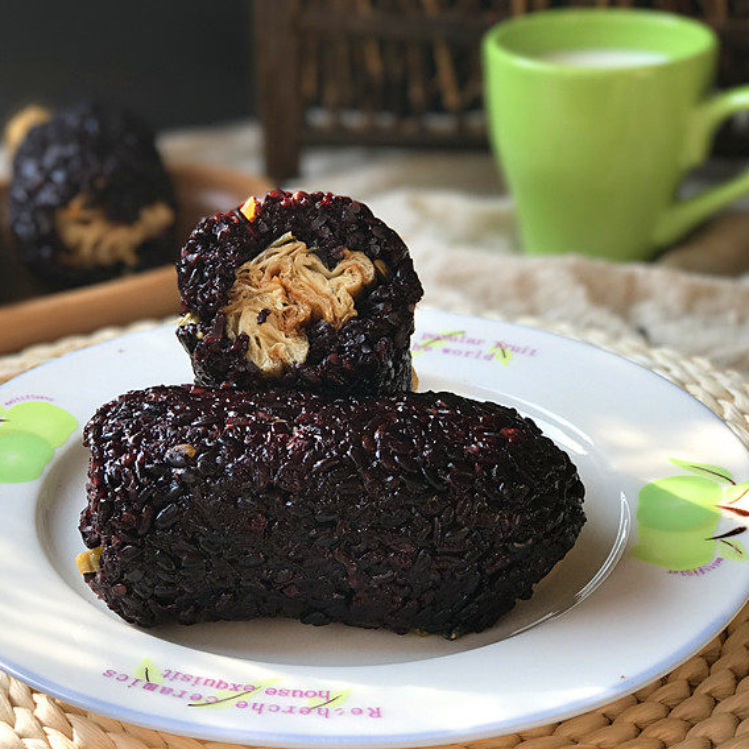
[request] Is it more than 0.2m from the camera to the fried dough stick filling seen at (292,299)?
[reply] yep
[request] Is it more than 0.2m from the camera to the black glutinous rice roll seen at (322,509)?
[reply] yep
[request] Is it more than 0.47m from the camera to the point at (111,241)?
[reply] yep
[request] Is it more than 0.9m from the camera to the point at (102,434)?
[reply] nope
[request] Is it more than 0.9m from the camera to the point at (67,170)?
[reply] nope
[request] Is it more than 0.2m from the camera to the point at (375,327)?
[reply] yep
